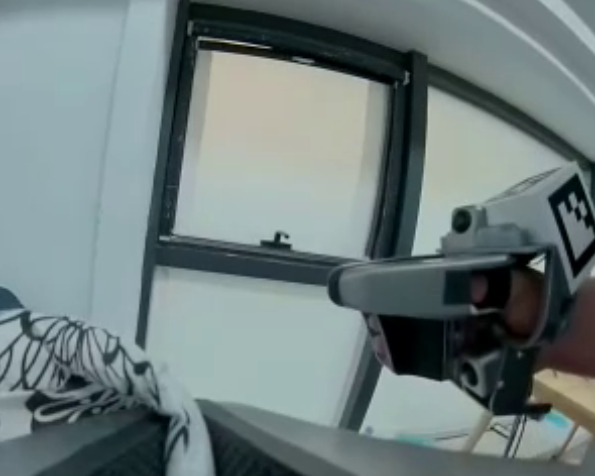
Q1. Am I right that point (194, 366) is closer to the camera than point (372, 208), or not? True or false?
A1. true

Q2. Estimate, in the real 3D scene, the distance from point (208, 351) to point (130, 315).
A2. 45.5 cm

Q3. Quick one: depth of point (91, 275)?
A3. 61.8 cm

Q4. In terms of distance from the camera, does point (313, 71) exceed point (130, 315)? True or false?
A4. true

